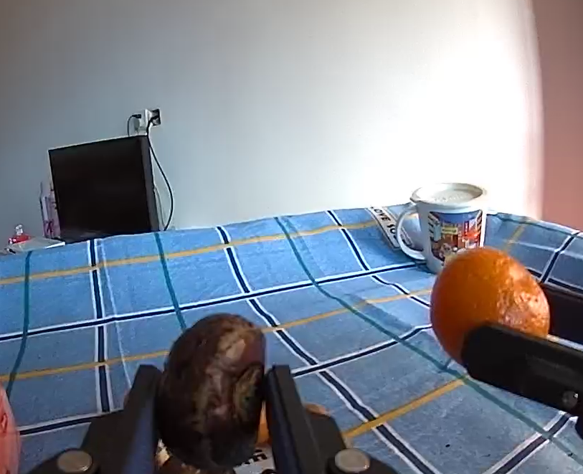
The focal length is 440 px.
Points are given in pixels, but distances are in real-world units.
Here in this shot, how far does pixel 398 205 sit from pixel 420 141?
2.252 feet

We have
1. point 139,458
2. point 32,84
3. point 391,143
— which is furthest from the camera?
point 32,84

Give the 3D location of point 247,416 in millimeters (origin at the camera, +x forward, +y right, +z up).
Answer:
(103, -10, -45)

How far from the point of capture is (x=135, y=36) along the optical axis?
173.7 cm

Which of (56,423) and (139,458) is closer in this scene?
(139,458)

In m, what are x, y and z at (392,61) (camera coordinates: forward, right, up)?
(1.227, 0.319, 0.525)

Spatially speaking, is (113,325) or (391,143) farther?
(391,143)

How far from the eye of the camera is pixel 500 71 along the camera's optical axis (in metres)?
1.07

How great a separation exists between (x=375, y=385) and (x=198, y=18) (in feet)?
5.34

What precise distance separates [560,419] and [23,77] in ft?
10.08

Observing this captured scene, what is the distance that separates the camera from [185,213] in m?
1.80

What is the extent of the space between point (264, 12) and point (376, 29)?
0.42 metres

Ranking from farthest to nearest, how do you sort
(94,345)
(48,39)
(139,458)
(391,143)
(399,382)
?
(48,39) → (391,143) → (94,345) → (399,382) → (139,458)

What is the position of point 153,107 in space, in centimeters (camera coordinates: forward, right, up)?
(177.6, -58.1, 56.8)

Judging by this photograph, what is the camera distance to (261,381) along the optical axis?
0.366 feet

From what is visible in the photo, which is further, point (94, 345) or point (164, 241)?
point (164, 241)

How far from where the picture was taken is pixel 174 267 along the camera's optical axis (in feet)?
1.54

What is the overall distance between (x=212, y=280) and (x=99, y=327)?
135 mm

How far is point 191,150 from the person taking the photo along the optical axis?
171.2cm

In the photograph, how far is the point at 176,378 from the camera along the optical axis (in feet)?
0.33

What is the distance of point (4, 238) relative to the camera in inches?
116.68

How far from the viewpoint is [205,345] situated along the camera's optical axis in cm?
10.6

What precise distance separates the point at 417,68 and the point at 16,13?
2.63 metres
